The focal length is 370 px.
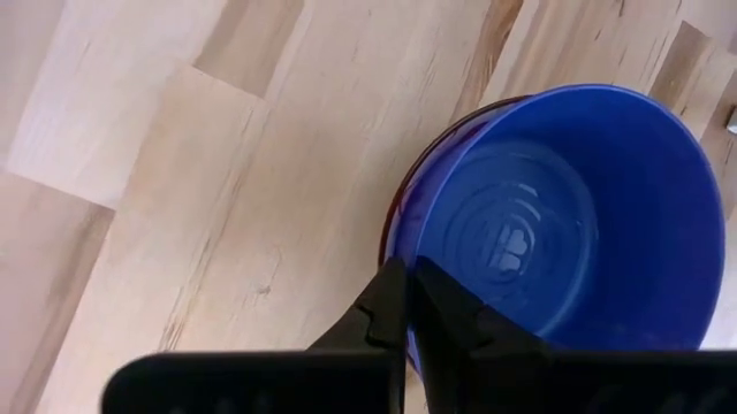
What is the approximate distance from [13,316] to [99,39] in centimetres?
12.1

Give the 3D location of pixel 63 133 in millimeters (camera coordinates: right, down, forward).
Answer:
(-127, -30, 151)

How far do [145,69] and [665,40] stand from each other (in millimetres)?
260

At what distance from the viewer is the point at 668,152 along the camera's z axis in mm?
132

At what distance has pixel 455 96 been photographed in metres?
0.182

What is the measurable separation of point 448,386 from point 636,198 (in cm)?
12.8

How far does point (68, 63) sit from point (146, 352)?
12.6 cm

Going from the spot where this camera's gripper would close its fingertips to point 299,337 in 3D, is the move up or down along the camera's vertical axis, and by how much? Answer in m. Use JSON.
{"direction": "down", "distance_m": 0.044}

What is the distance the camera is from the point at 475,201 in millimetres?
151

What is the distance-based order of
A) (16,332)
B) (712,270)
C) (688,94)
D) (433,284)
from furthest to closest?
(688,94) > (16,332) > (712,270) > (433,284)

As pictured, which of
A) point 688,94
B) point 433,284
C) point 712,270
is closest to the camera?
point 433,284

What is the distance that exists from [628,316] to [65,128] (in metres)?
0.241

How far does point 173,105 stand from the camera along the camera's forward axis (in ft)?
0.517

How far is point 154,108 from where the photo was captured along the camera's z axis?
0.513 ft

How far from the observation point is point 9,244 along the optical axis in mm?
151

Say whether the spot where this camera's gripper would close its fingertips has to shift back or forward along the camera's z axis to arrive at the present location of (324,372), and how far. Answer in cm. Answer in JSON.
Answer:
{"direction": "back", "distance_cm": 7.5}

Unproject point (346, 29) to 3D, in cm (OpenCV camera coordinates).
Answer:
(-1.3, -8.1, 16.8)

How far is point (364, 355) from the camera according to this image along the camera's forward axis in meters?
0.035

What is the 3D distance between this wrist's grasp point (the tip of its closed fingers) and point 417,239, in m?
0.012

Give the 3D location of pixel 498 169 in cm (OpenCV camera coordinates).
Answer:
(5.0, -1.6, 15.2)

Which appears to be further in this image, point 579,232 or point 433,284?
point 579,232

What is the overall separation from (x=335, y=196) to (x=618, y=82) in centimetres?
16.4

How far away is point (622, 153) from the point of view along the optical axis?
142 mm

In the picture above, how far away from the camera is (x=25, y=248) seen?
15.3cm

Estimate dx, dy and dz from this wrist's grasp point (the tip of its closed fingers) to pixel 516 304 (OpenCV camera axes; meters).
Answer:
(0.051, 0.023, 0.051)

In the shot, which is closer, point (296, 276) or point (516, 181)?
point (516, 181)
